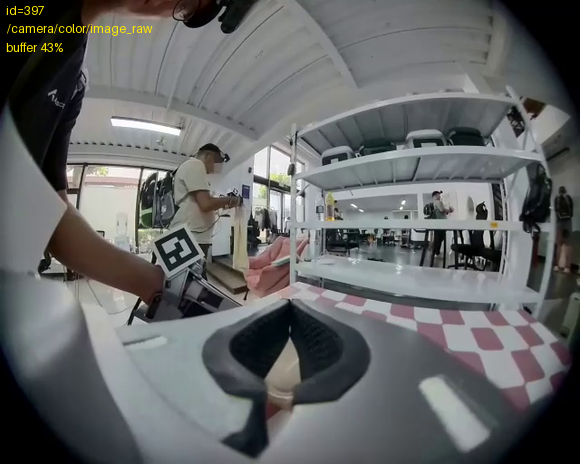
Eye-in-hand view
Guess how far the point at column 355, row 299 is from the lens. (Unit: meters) 0.377 m.
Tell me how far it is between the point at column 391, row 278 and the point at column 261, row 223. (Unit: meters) 4.605 m.
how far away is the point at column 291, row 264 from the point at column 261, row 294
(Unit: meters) 0.631 m.
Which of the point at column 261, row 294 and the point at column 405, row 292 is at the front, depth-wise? The point at column 405, row 292.
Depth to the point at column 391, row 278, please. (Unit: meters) 0.828 m.
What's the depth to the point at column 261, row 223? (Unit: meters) 5.008 m.
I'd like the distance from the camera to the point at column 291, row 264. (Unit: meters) 1.232 m.
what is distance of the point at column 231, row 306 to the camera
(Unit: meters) 0.208 m.
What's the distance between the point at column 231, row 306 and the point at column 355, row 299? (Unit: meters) 0.357 m.
